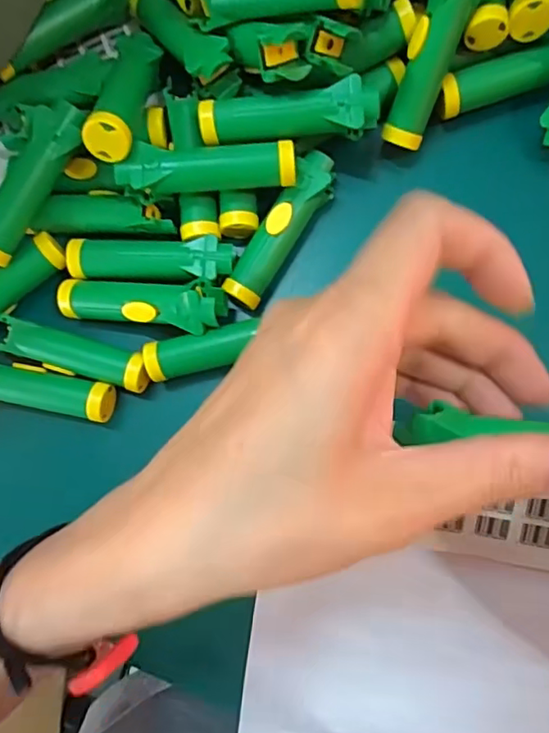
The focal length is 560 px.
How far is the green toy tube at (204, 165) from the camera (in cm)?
26.0
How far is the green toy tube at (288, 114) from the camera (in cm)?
25.9
